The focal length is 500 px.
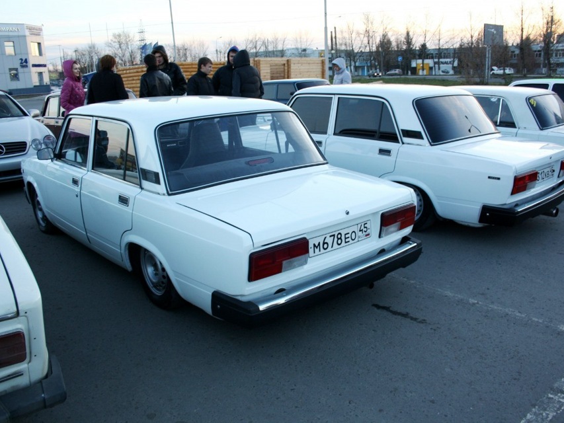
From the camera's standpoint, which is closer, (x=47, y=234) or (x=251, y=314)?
(x=251, y=314)

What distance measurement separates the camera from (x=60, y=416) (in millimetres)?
2784

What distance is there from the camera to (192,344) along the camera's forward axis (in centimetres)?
347

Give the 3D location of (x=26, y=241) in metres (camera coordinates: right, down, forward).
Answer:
(-2.88, 0.34, 5.71)

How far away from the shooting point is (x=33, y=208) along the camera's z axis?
596 centimetres

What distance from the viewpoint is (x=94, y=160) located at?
4.31m

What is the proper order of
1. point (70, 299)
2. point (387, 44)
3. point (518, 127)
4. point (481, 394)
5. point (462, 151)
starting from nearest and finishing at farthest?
point (481, 394) < point (70, 299) < point (462, 151) < point (518, 127) < point (387, 44)

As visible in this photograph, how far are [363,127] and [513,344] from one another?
3168 millimetres

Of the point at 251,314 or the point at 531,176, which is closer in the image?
the point at 251,314

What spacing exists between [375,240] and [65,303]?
2.59 metres

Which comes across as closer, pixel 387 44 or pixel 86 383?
pixel 86 383

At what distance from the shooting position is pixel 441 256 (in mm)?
4968

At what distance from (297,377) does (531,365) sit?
4.81 feet

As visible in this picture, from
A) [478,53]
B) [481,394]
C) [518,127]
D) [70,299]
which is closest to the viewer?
[481,394]

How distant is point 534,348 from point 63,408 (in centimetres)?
295

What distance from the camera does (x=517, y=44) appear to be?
141ft

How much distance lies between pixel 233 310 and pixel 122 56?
7652 centimetres

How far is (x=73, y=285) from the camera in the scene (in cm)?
449

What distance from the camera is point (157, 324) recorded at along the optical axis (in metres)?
3.76

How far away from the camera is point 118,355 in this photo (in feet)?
11.1

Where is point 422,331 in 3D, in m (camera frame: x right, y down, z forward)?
(1.01, 0.86, 3.53)

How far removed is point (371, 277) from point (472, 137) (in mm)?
2917

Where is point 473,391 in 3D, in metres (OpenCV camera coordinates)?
(1.10, 1.04, 2.84)
